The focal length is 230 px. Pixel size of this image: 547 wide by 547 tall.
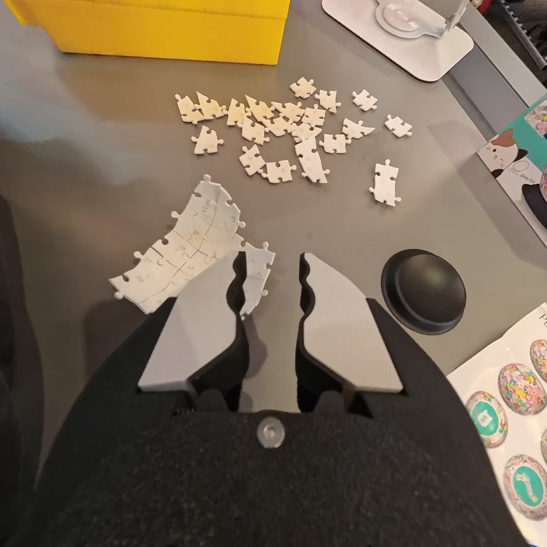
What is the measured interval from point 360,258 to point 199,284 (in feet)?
0.633

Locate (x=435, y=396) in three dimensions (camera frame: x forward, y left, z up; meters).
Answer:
(0.060, -0.042, -0.032)

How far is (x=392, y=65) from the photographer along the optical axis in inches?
13.59

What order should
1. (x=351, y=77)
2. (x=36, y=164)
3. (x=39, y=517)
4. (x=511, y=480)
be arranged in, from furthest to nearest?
(x=351, y=77) > (x=36, y=164) > (x=511, y=480) > (x=39, y=517)

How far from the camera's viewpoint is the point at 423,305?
0.223 metres

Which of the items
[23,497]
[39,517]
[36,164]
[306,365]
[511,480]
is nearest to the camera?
[39,517]

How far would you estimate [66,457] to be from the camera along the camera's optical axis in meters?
0.048

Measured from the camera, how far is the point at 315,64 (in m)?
0.326

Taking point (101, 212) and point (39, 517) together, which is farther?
point (101, 212)

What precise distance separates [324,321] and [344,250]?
0.583ft

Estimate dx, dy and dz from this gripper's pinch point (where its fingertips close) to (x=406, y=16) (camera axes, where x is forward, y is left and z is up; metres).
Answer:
(0.224, -0.214, 0.401)

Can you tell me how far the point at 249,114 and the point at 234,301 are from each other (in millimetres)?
277

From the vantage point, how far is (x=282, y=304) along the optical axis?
0.719ft

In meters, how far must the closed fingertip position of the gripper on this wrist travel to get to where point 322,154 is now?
0.201

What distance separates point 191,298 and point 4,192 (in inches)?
10.70

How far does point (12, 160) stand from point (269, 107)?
28.0 centimetres

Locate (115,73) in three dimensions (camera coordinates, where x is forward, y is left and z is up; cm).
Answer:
(27.7, 19.1, 24.1)

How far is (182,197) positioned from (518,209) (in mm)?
407

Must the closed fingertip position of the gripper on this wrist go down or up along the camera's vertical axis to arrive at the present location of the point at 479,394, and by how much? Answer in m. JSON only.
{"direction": "down", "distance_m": 0.123}

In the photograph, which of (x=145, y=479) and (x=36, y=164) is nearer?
(x=145, y=479)

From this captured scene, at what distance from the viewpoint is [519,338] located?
23.6 cm

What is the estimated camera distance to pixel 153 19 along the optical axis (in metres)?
0.253

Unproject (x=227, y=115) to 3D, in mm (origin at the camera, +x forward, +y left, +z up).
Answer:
(279, 56, 192)

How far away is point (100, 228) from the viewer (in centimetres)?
22.0

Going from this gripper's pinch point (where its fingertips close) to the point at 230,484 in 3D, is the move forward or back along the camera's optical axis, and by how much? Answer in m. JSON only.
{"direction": "back", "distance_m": 0.101}

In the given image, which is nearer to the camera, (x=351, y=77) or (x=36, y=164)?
(x=36, y=164)

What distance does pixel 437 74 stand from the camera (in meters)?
0.346
